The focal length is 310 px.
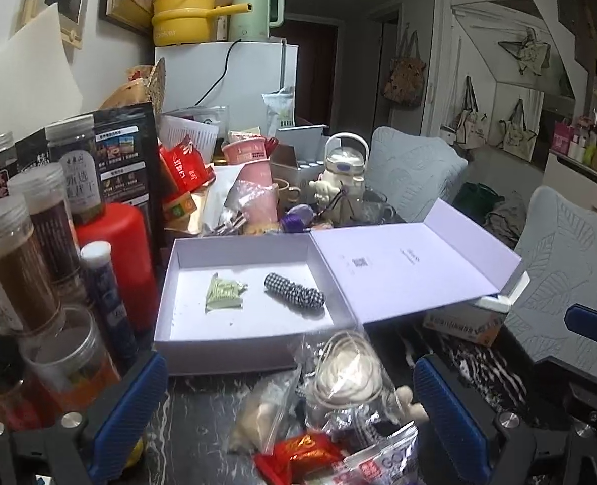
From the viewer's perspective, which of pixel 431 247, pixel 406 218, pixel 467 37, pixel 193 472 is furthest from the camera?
pixel 467 37

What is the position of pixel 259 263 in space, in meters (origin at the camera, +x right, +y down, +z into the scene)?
(-0.065, 0.035, 0.514)

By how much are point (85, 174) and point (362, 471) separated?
1.271 ft

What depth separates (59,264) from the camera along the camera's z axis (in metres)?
0.221

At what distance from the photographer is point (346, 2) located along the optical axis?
2457 millimetres

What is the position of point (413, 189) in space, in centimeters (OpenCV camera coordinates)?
(31.6, -14.8, 80.1)

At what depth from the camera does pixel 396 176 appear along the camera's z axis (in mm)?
887

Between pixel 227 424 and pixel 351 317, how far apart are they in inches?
7.04

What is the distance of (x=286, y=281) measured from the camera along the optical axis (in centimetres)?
43.3

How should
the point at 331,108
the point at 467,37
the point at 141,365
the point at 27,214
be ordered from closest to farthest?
the point at 141,365, the point at 27,214, the point at 467,37, the point at 331,108

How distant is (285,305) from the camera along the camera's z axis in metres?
0.429

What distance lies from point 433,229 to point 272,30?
3.782m

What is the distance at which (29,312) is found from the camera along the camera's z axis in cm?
16.9

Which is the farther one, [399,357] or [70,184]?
[399,357]

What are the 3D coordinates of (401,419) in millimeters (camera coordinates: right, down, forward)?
(94, 156, 233)

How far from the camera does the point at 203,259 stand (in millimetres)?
487

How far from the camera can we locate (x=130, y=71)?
0.675 m

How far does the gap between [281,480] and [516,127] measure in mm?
2782

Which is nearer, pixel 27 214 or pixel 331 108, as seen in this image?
pixel 27 214

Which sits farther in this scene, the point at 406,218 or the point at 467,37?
the point at 467,37

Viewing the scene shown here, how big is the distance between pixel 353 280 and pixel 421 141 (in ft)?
2.155

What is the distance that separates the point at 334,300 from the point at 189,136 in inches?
17.68

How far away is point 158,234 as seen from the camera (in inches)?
18.11
